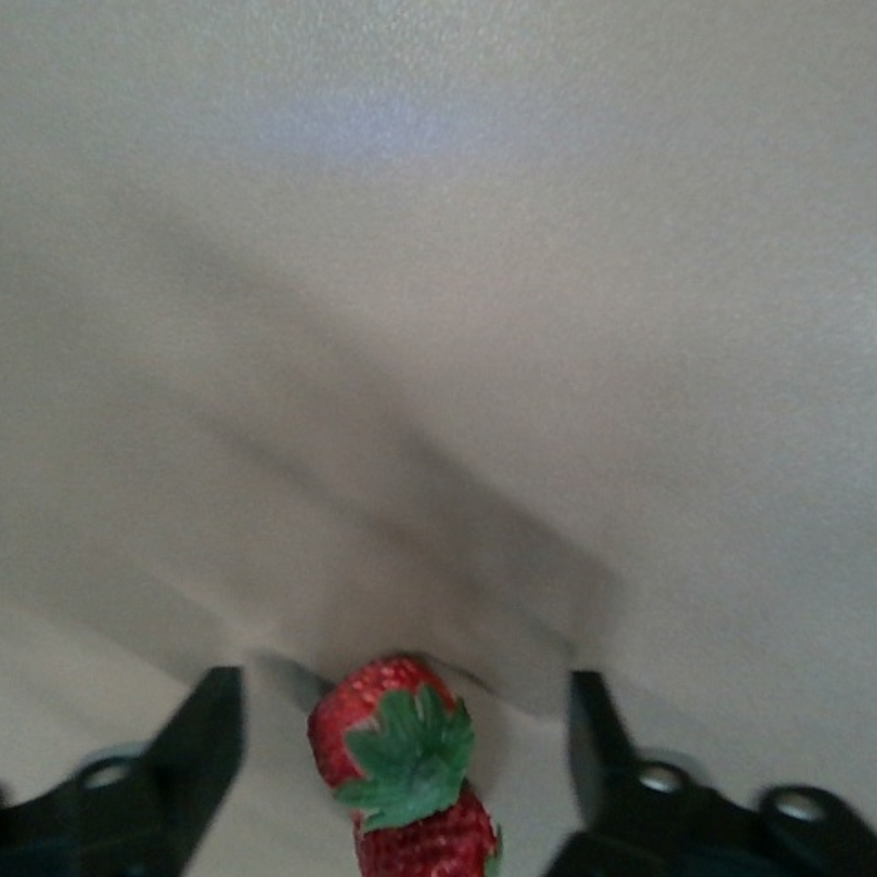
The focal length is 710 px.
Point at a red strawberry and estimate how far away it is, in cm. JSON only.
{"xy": [455, 841], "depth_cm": 14.6}
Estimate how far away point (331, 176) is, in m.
0.124
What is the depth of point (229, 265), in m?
0.131
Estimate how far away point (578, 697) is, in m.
0.140
